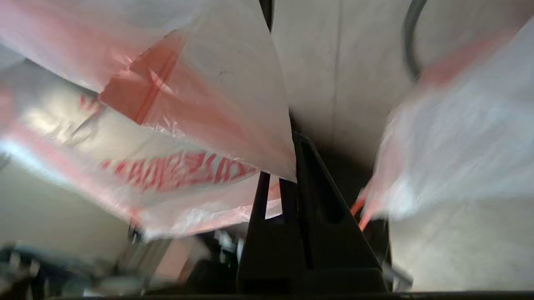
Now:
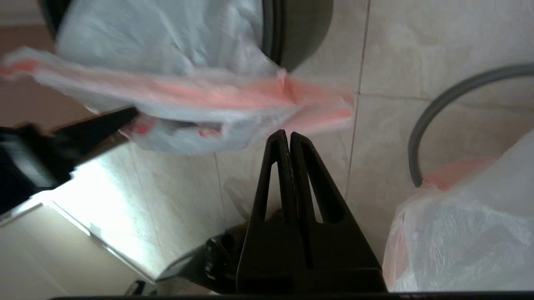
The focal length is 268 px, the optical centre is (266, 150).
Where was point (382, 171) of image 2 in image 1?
[374, 63]
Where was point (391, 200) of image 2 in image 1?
[384, 92]
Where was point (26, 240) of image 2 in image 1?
[37, 184]
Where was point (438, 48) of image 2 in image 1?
out of view
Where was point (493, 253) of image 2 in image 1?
[491, 150]
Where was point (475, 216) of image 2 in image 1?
[477, 116]
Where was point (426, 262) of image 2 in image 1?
[419, 168]
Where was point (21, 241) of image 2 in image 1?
[33, 185]
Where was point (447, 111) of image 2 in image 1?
out of view
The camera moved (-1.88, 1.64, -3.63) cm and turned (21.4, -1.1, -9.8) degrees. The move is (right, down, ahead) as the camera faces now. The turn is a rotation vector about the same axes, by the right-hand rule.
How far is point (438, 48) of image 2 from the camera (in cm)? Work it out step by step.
Match in image 1: out of view, so can't triangulate
Depth by eye ≈ 35.3 cm
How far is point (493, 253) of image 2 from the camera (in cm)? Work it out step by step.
Match in image 1: (491, 150)
Lens distortion: small
With the camera's turn undone = (491, 150) rotated by (-21.4, 1.1, 9.8) degrees = (512, 301)
Shift in y = 301 - 253 = 48 px
Pixels from centre = 301 - 150 = 151 px
Depth = (focal length * move down - pixels from centre * move ahead) / shift = (268 * 1.64 - 151 * (-3.63)) / 48 = (439.52 - (-548.13)) / 48 = 987.65 / 48 = 20.6 cm
